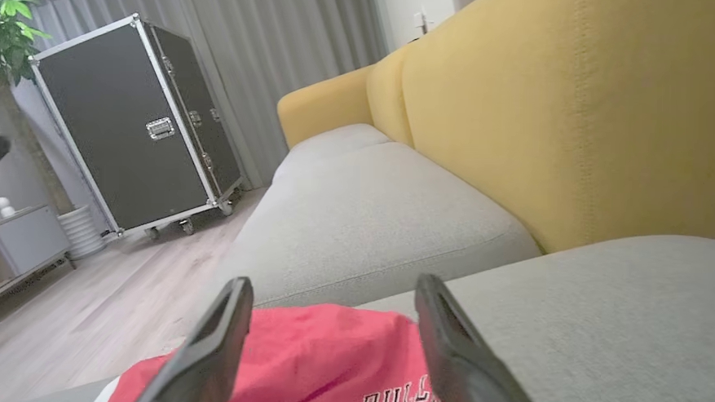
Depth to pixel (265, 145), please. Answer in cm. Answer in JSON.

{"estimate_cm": 362.8}

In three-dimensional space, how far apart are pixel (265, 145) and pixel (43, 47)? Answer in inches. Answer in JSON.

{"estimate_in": 70.3}

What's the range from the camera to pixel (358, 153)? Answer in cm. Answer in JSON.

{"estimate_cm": 147.2}

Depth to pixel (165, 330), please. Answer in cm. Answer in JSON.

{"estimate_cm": 133.4}

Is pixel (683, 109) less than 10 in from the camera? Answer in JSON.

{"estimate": false}

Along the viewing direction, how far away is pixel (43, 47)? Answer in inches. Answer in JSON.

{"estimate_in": 115.9}

